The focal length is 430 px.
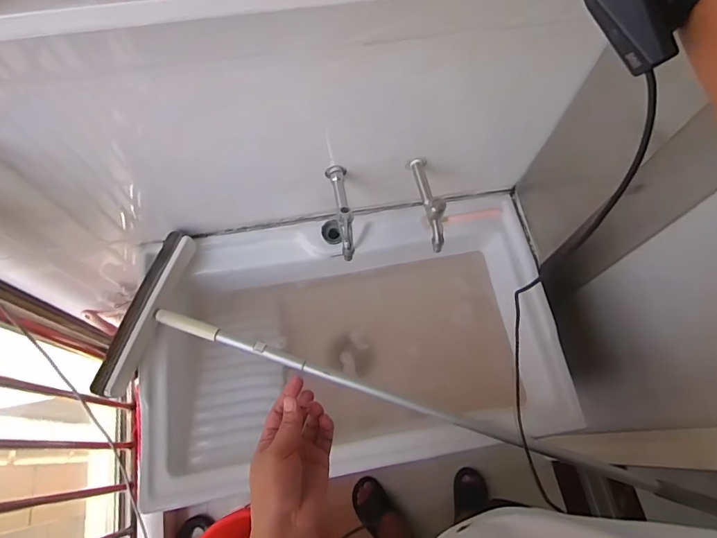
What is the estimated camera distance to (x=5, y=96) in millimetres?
924

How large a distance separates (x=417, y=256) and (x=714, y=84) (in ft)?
2.41

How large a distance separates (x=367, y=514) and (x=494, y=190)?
115.0 centimetres

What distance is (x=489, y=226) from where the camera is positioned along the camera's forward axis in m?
0.98

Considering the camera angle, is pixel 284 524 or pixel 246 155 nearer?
pixel 284 524

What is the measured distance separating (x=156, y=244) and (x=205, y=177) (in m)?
0.18

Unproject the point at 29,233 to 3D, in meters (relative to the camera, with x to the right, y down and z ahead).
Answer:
(-0.765, -0.081, 0.996)

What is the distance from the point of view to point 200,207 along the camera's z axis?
90.5 cm

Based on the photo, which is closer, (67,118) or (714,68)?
(714,68)

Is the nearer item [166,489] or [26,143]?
[166,489]

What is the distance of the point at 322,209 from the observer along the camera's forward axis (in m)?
0.91

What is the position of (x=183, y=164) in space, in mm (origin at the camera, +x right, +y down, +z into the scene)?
(-354, -211, 867)

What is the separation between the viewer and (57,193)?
114.4cm

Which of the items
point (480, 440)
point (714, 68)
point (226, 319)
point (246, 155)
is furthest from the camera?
point (226, 319)

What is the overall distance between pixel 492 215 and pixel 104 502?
149.2 centimetres

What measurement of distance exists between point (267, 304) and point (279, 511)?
620 millimetres

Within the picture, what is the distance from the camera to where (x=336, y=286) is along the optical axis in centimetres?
101.6

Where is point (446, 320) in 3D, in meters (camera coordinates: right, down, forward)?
(0.200, 0.118, 0.978)

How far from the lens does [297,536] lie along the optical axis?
42.3 cm

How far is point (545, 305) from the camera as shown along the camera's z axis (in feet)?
2.94

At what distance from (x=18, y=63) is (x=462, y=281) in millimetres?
1076

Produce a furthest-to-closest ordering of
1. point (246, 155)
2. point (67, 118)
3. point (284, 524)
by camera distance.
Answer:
point (67, 118)
point (246, 155)
point (284, 524)

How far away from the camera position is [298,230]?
0.95m
